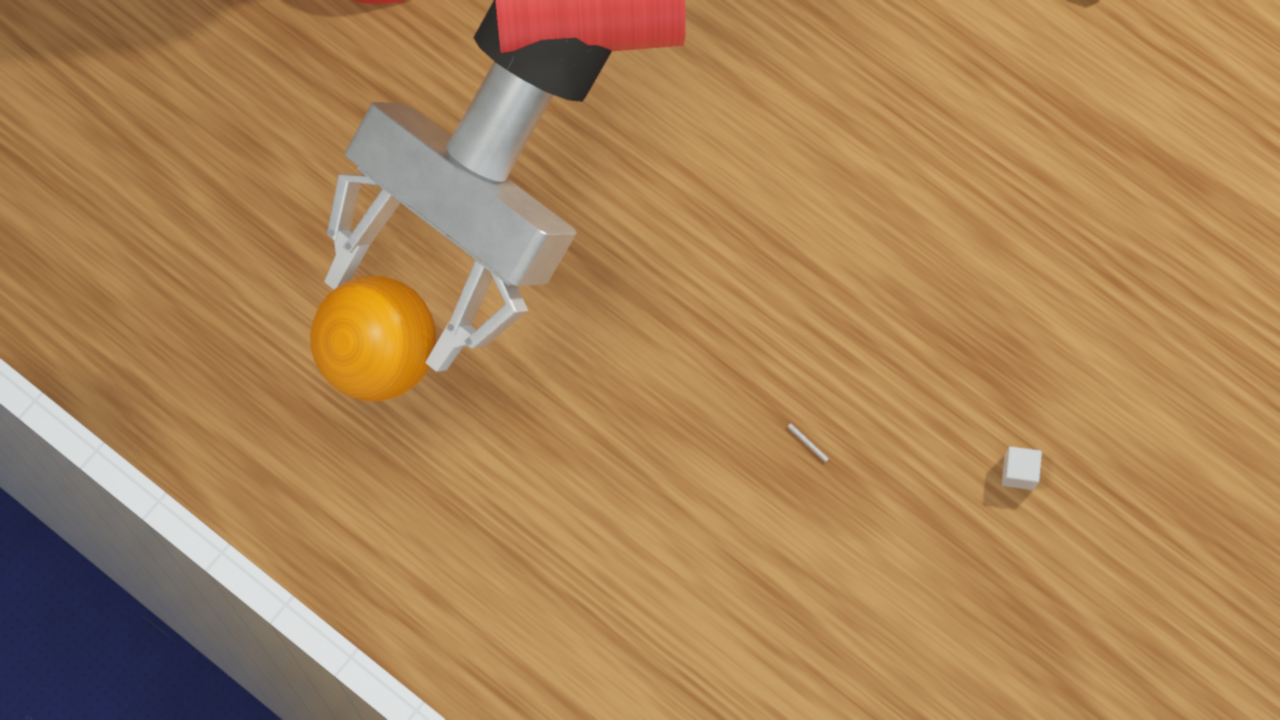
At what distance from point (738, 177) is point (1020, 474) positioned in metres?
0.31

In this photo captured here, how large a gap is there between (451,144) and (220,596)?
313 mm

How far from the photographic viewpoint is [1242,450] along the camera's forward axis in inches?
67.46

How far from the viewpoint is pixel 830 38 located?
71.33 inches

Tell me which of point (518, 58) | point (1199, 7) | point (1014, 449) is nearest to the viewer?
point (518, 58)

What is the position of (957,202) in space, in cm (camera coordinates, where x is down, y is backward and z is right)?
(-11.7, -177.1, 23.5)

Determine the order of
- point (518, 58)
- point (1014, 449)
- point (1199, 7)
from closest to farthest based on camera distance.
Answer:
point (518, 58)
point (1014, 449)
point (1199, 7)

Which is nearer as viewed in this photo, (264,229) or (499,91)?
(499,91)

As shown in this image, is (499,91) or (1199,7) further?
(1199,7)

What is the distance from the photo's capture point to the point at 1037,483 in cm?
168.5

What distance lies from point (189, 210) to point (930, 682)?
63.9cm

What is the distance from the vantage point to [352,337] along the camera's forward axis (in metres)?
1.47

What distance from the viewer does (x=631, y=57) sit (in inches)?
71.09

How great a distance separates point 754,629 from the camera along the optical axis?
1.67 meters

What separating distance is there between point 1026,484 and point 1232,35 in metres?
0.40

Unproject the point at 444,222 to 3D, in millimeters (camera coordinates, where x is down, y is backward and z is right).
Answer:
(-84, -1456, -119)

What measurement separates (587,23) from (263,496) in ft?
1.59

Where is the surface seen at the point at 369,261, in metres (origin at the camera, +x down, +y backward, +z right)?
(-0.072, -1.753, -0.199)

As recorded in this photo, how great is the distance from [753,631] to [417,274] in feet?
1.18

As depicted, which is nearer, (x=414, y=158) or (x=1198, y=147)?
(x=414, y=158)

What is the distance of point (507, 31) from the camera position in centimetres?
139.5

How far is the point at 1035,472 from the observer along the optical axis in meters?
1.68

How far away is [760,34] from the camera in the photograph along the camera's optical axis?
5.946ft
